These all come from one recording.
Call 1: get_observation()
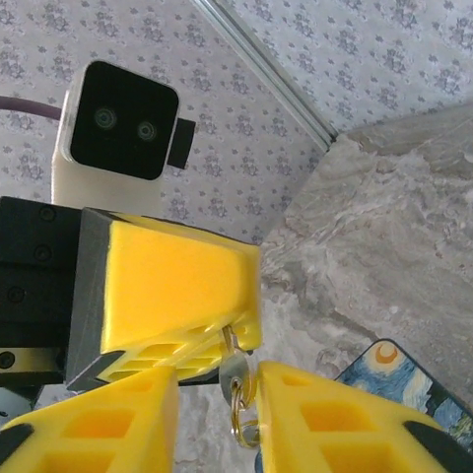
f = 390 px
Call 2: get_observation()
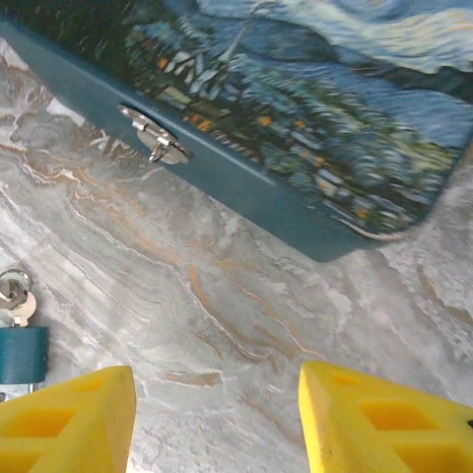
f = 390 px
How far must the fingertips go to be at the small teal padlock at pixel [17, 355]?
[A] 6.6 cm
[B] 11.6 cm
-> B
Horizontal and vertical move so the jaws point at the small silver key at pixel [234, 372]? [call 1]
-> right 0.4 cm, then up 0.4 cm
